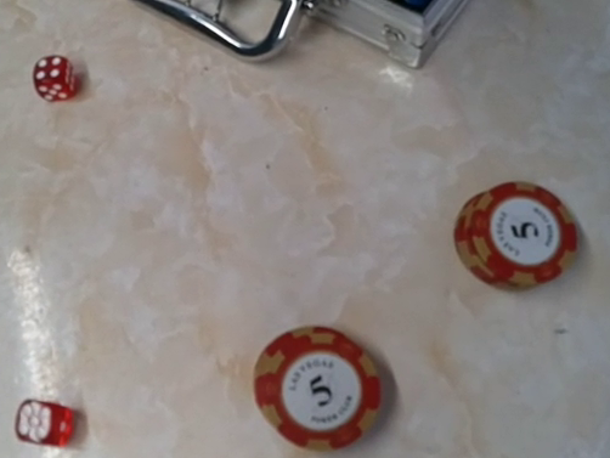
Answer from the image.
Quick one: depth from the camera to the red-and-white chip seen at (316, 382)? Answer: Along the camera's viewing axis, the red-and-white chip seen at (316, 382) is 20.4 cm out.
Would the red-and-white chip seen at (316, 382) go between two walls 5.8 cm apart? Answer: yes
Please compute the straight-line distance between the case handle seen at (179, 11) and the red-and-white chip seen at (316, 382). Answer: Going straight from the case handle seen at (179, 11) to the red-and-white chip seen at (316, 382) covers 17.9 cm.
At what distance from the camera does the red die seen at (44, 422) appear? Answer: The red die seen at (44, 422) lies at roughly 20.8 cm from the camera.
